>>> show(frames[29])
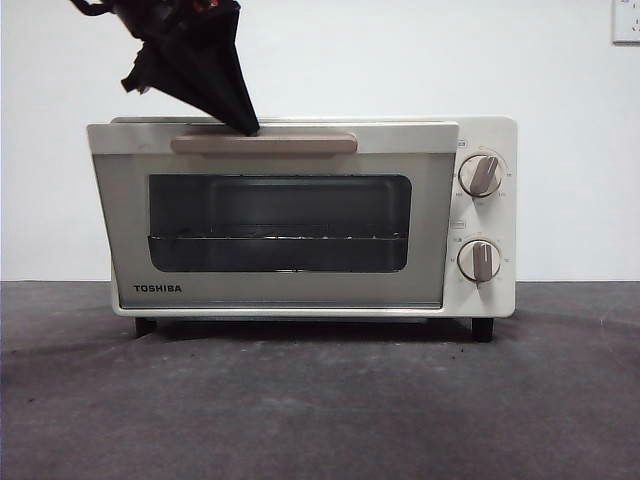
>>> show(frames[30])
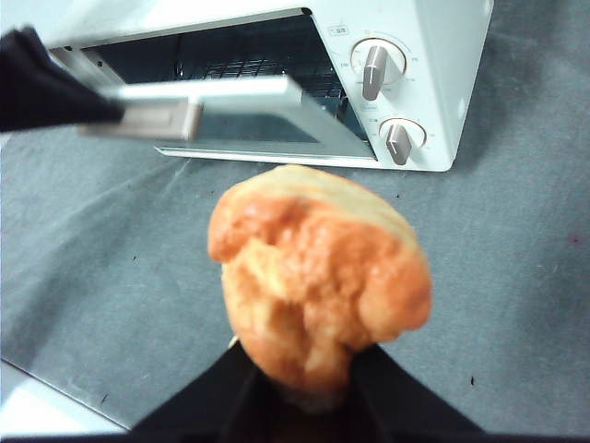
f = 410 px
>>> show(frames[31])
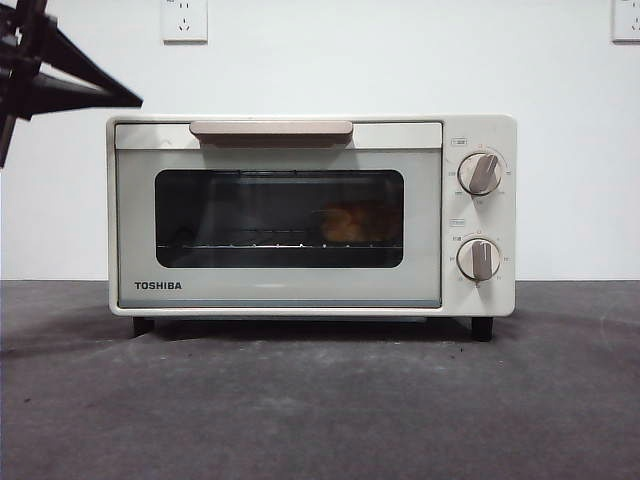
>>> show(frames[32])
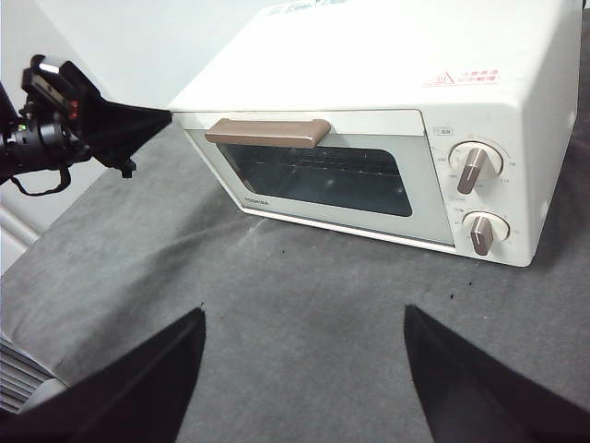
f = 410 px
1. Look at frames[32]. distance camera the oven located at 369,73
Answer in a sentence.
The distance from the camera to the oven located at 369,73 is 13.2 inches.
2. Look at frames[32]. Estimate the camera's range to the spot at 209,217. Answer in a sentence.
The distance between the lens and the spot at 209,217 is 25.2 inches.
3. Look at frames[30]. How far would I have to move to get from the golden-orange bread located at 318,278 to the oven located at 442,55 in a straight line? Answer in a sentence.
The estimated distance from the oven located at 442,55 to the golden-orange bread located at 318,278 is 9.8 inches.
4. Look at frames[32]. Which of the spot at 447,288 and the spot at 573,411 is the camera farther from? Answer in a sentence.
Of the spot at 447,288 and the spot at 573,411, the one sitting further away is the spot at 447,288.
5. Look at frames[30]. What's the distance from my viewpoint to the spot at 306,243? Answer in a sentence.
The spot at 306,243 sits 3.2 inches from the camera.
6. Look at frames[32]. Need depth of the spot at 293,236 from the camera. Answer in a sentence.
Looking through the camera, the spot at 293,236 is about 21.3 inches away.
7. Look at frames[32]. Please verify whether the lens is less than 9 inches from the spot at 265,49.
No.
